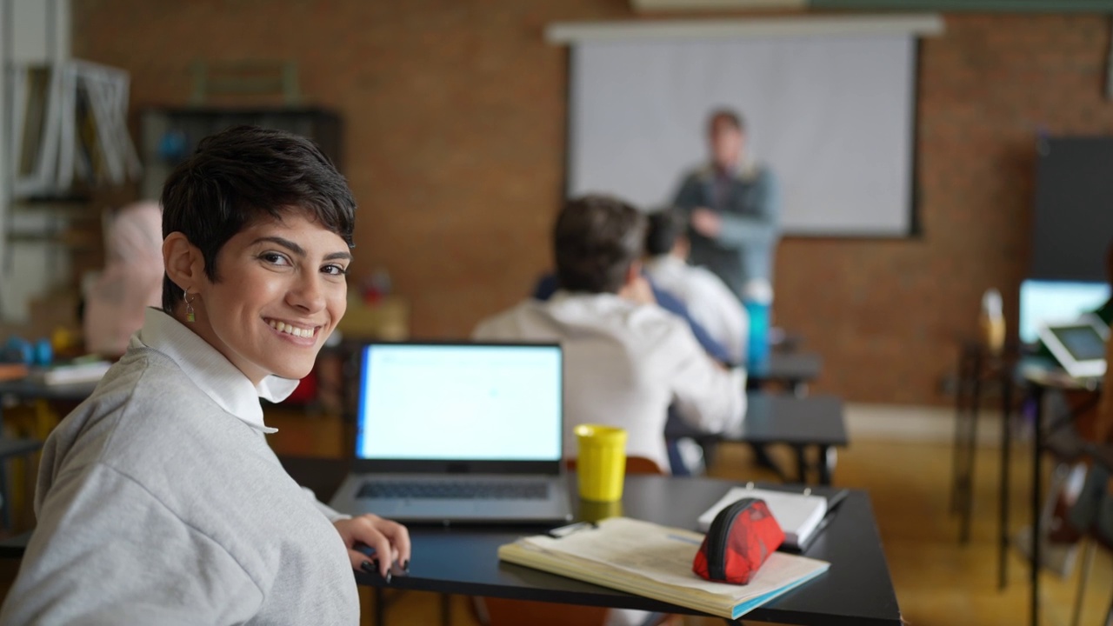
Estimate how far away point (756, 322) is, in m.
3.666
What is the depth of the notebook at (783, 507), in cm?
149.6
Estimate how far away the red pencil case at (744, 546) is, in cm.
121.9
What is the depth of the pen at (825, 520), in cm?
157.7
